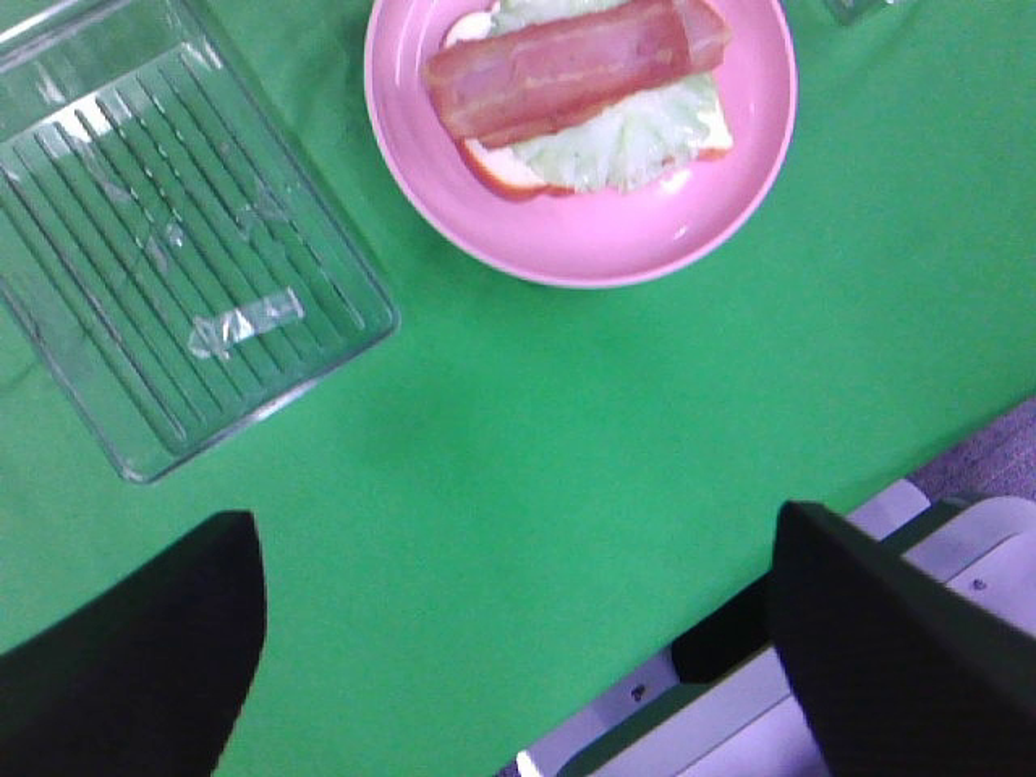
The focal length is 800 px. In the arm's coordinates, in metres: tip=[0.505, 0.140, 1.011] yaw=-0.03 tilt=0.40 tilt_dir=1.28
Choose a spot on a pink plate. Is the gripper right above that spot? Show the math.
Pink plate: at (609, 238)
Going straight down, the gripper lands at: (441, 428)
Error right in the image ≈ 0.083 m
Error up in the image ≈ 0.098 m
Image right, in the arm's axes = (cos(yaw), sin(yaw)) = (cos(-0.03), sin(-0.03)) = (1.000, -0.030)
Image up, in the arm's axes = (-sin(yaw), cos(yaw)) = (0.030, 1.000)
Move = error right * image right + error up * image up = 0.083 * (1.000, -0.030) + 0.098 * (0.030, 1.000) = (0.086, 0.096) m
New position = tip + move = (0.505, 0.140) + (0.086, 0.096) = (0.591, 0.236) m
Distance to move = sqrt(0.086^2 + 0.096^2) = 0.129 m
Lined up (within 0.02 m)? 0.129 >= 0.02, so no
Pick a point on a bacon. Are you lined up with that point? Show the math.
Bacon: at (512, 88)
Going straight down, the gripper lands at: (441, 428)
Error right in the image ≈ 0.029 m
Error up in the image ≈ 0.162 m
Image right, in the arm's axes = (cos(yaw), sin(yaw)) = (cos(-0.03), sin(-0.03)) = (1.000, -0.030)
Image up, in the arm's axes = (-sin(yaw), cos(yaw)) = (0.030, 1.000)
Move = error right * image right + error up * image up = 0.029 * (1.000, -0.030) + 0.162 * (0.030, 1.000) = (0.034, 0.161) m
New position = tip + move = (0.505, 0.140) + (0.034, 0.161) = (0.539, 0.301) m
Distance to move = sqrt(0.034^2 + 0.161^2) = 0.165 m
Lined up (within 0.02 m)? 0.165 >= 0.02, so no
